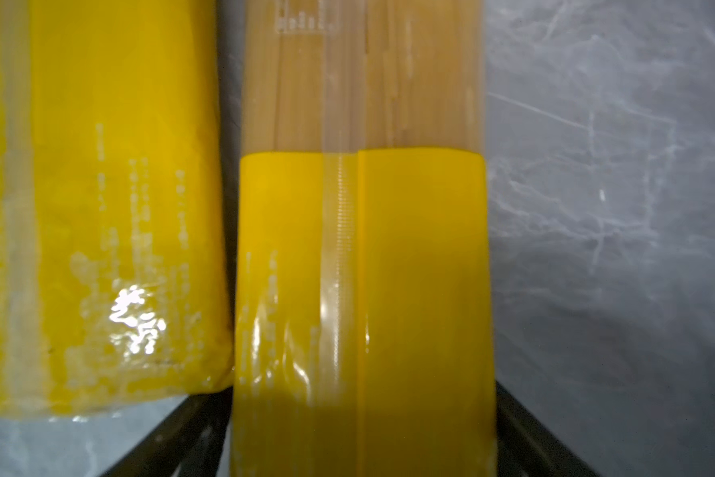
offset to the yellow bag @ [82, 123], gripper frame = Left by 7 centimeters; up by 8 centimeters; forward by 2 centimeters
